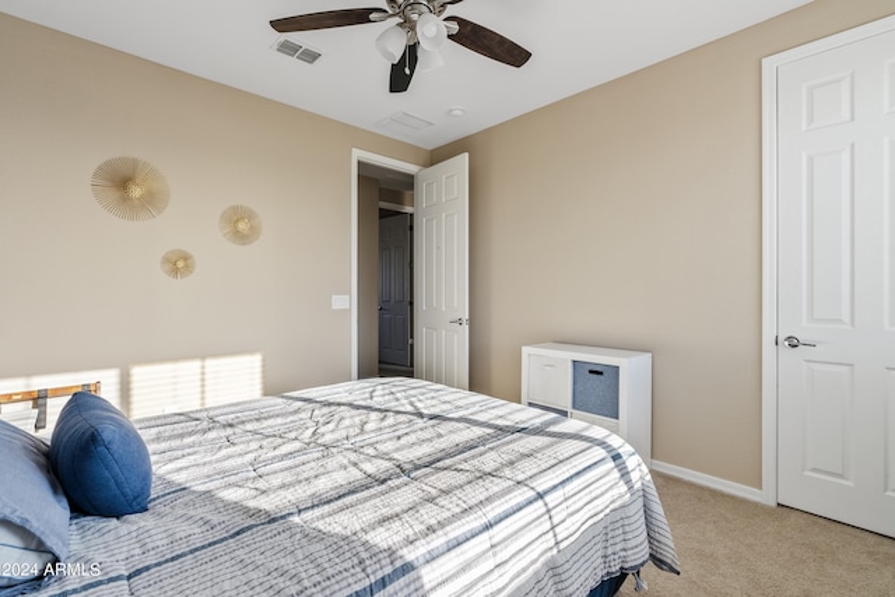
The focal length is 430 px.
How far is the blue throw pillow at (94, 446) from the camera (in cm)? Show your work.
Opposite edges: (98, 395), (98, 516)
Actual span: about 28.2 cm
Span in pixels = 516 - 395 = 121 px
Depth = focal length * actual span / span in pixels = 430 * 28.2 / 121 = 100.2 cm
